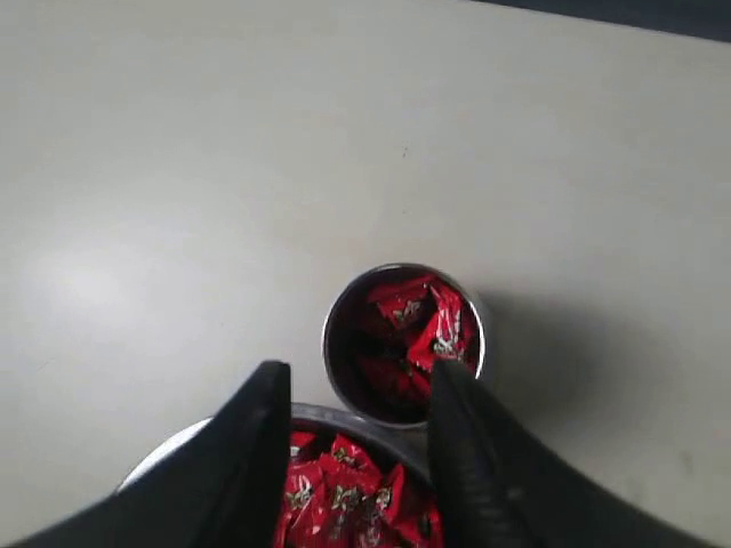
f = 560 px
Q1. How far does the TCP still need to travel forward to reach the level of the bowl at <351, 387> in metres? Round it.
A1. About 0.10 meters.

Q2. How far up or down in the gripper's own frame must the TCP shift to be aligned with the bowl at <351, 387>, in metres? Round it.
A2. 0.06 meters down.

